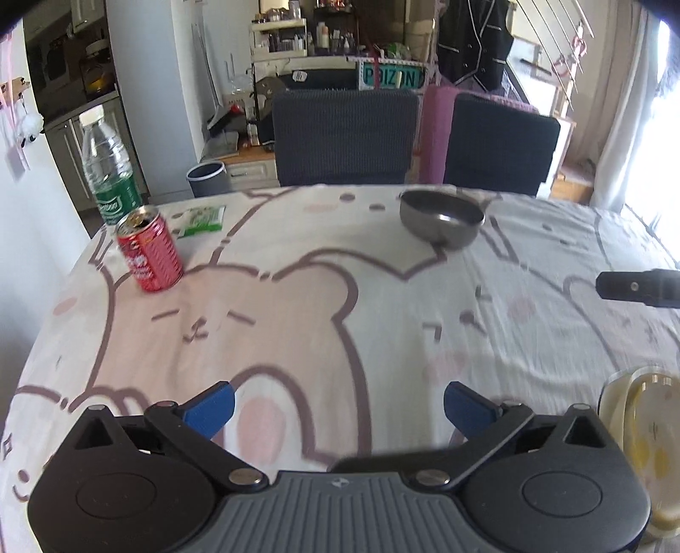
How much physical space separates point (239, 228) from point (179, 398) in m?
0.249

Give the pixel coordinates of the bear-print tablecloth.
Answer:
(297, 323)

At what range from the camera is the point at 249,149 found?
178.1cm

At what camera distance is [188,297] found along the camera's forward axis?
0.332m

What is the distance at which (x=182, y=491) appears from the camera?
4.9cm

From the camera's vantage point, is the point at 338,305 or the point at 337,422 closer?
the point at 337,422

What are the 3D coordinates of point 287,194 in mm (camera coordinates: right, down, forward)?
(-82, -183, 468)

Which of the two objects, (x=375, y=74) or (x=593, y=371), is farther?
(x=375, y=74)

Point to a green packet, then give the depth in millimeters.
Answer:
[202, 219], 425 millimeters

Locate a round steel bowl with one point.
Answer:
(442, 218)

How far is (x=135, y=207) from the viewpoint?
0.338 metres

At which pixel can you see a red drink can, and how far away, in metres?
[150,250], 0.296 metres

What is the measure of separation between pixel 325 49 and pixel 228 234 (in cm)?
164.8

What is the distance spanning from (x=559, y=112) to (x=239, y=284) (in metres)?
2.396

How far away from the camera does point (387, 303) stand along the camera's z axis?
32.8 centimetres

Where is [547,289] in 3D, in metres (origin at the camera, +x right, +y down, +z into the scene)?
(0.269, -0.029, 0.346)

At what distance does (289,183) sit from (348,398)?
0.708 metres

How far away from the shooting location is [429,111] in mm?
1452

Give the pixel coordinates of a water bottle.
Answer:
(109, 172)

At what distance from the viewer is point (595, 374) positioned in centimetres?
26.5

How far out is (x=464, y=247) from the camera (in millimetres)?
390

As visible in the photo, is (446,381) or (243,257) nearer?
(446,381)
